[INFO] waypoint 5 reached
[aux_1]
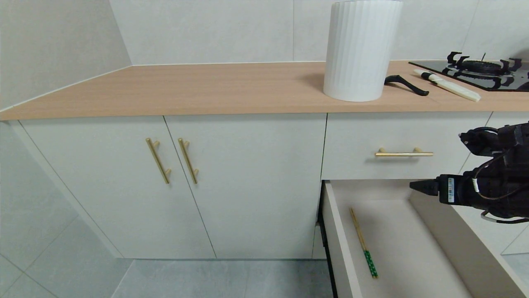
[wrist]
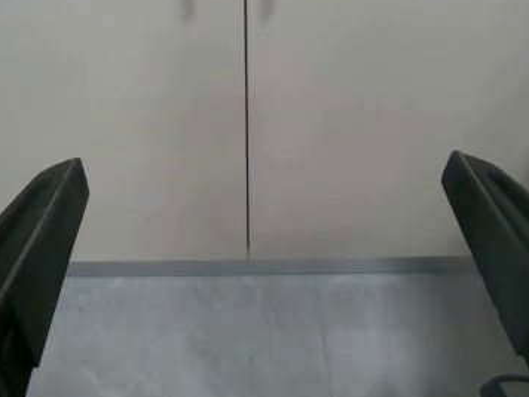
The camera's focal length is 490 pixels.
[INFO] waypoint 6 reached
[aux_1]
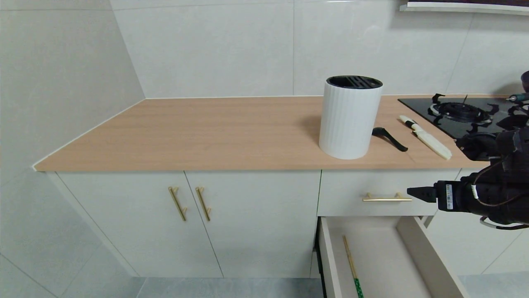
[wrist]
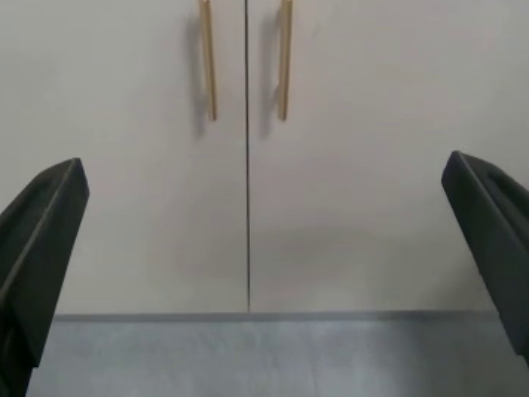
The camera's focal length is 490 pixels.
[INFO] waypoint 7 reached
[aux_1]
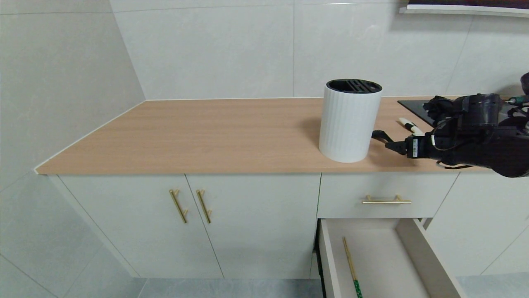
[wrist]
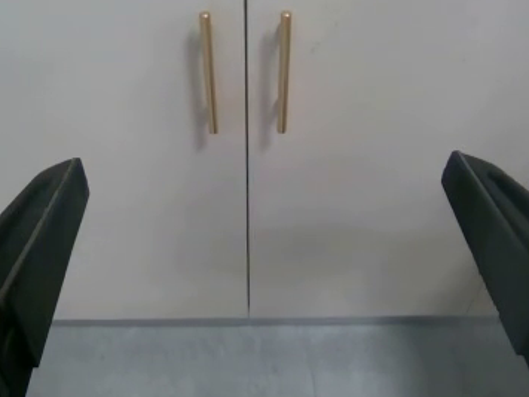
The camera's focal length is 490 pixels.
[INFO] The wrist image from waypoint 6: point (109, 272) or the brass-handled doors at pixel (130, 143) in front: brass-handled doors at pixel (130, 143)
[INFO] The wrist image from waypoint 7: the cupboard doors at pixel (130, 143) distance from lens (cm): 58.0
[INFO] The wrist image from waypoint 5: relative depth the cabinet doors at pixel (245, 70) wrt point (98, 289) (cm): -28.5
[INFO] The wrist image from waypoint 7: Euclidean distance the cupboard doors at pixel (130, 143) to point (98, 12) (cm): 16.7
